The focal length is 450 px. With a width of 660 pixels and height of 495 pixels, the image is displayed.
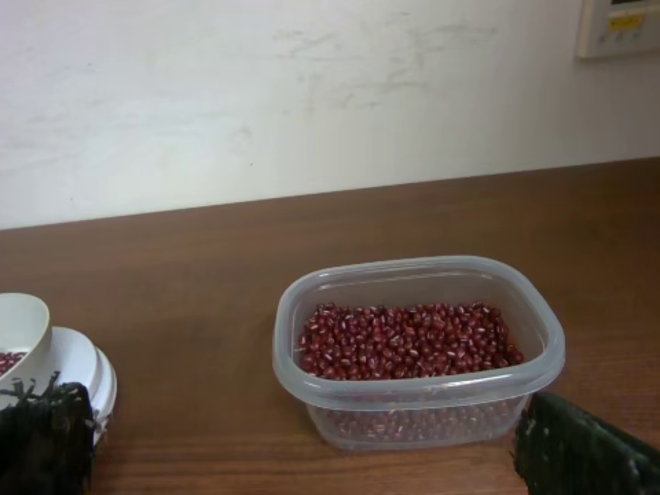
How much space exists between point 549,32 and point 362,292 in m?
0.433

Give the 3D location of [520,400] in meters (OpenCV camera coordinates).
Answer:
(0.100, 0.081, 0.239)

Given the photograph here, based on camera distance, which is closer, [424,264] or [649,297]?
[424,264]

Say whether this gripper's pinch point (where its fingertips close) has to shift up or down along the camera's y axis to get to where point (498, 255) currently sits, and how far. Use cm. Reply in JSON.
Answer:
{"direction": "up", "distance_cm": 2.7}

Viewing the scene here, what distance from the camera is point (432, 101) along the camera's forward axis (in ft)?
1.878

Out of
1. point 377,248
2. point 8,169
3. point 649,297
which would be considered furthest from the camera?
point 8,169

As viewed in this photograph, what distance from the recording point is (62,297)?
457mm

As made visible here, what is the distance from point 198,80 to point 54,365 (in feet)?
1.263

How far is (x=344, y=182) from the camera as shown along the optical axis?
62.1cm

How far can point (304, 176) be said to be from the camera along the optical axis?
24.20 inches

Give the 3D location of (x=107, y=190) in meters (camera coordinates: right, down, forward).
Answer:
(-0.311, -0.080, 0.610)

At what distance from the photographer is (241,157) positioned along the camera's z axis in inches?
23.50

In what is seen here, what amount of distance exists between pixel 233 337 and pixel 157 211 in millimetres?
326

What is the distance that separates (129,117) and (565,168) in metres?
0.587

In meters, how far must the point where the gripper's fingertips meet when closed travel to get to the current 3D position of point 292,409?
0.229

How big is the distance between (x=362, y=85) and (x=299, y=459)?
0.443 meters

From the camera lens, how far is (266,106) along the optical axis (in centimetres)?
56.6

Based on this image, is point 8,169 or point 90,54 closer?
point 90,54

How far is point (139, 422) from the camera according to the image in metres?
0.308

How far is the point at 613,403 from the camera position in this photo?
0.952ft

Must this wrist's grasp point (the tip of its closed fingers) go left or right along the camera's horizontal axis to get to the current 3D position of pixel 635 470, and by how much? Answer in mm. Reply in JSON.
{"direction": "right", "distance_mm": 48}

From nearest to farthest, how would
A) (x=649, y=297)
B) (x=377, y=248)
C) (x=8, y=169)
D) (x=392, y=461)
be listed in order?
(x=392, y=461) → (x=649, y=297) → (x=377, y=248) → (x=8, y=169)

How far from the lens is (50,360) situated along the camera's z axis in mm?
280

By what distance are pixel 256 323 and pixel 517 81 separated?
0.442m

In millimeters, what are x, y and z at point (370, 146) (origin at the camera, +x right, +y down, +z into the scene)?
(53, -135, 598)

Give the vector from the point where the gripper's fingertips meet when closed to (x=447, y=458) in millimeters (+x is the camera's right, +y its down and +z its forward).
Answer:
(74, 91, 172)

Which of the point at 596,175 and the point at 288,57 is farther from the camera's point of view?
the point at 596,175
